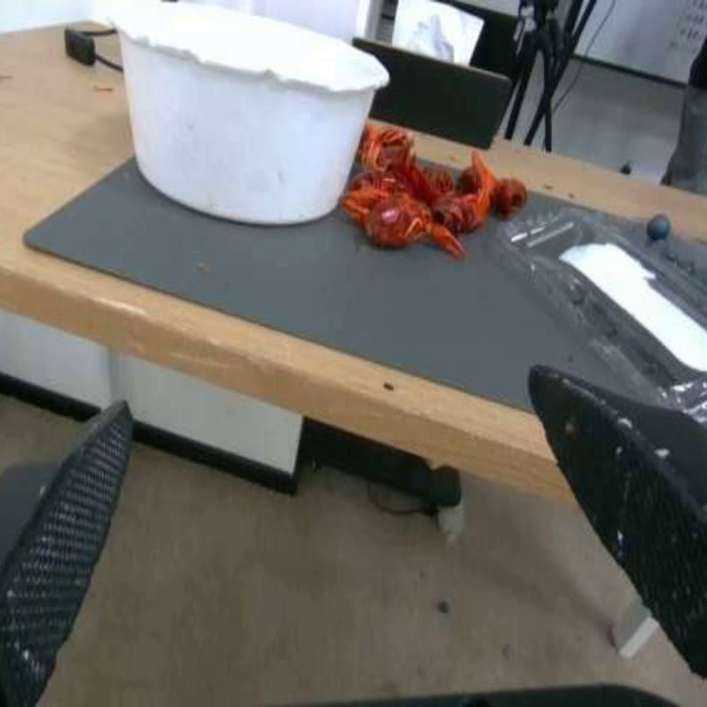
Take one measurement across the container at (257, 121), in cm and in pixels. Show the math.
True size ~ 17.6 cm
Edges: (126, 84), (356, 149)
Size in the image = sqrt((356 - 126)**2 + (149 - 84)**2) = 239 px
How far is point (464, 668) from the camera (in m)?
1.03
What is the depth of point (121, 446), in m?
0.12
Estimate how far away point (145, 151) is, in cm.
36.2
